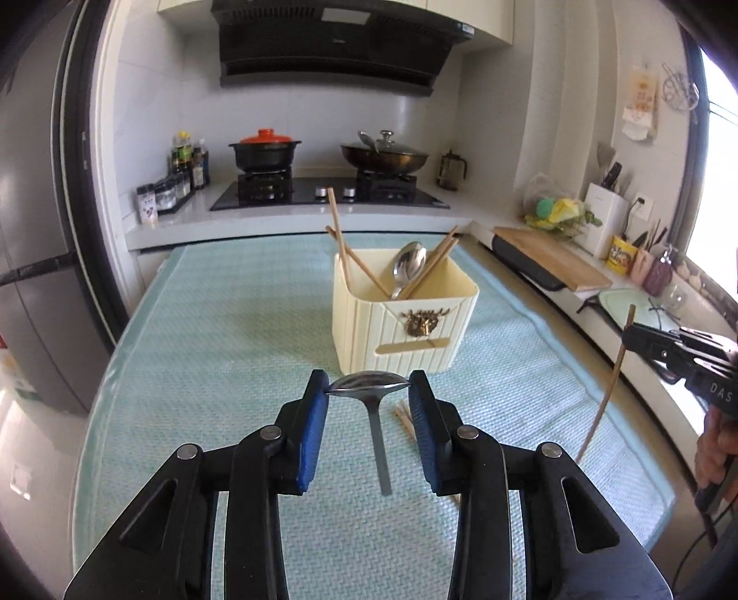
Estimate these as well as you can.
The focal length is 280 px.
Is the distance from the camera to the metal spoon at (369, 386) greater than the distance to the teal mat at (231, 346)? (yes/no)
no
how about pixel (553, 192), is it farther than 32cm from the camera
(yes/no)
yes
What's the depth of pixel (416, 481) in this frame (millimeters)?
~247mm
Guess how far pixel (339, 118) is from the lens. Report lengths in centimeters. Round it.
~103cm
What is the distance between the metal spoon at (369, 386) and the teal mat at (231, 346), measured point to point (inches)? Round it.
~13in
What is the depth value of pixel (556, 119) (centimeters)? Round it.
~74cm
